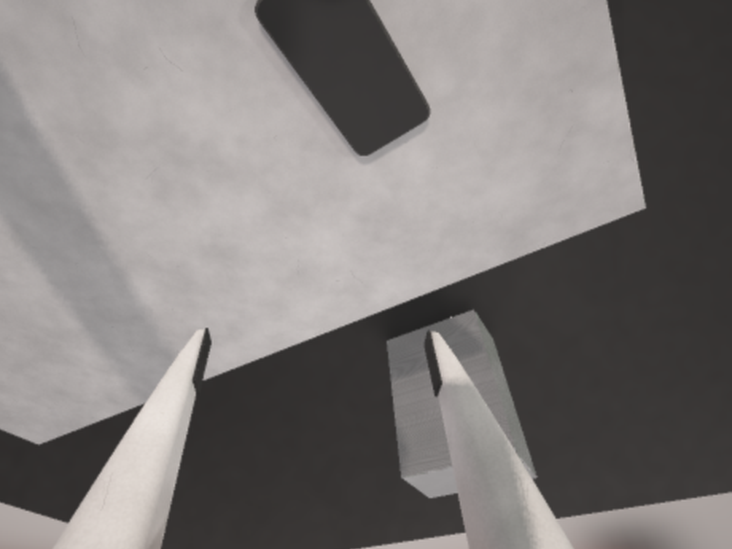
Relative to the camera, the phone at (342,50) sits at a depth of thirty-one centimetres.
Relative to the camera, the surface at (721,0) sits at a depth of one hundred sixteen centimetres.
Relative to the camera, the surface at (669,363) sits at a depth of two hundred thirty-two centimetres.
Relative to the camera, the surface at (158,3) sits at a depth of twenty-nine centimetres.
Relative to the camera, the surface at (731,89) sits at a depth of one hundred thirty-three centimetres.
